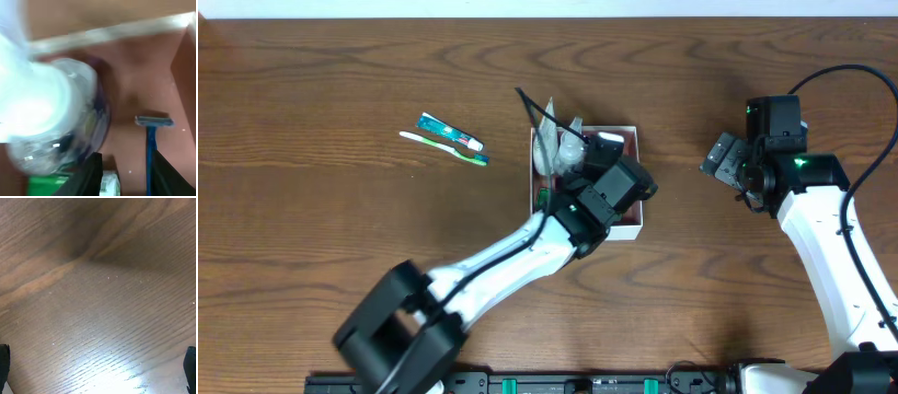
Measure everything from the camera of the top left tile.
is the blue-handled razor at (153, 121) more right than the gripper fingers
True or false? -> True
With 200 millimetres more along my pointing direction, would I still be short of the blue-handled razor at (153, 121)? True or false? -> False
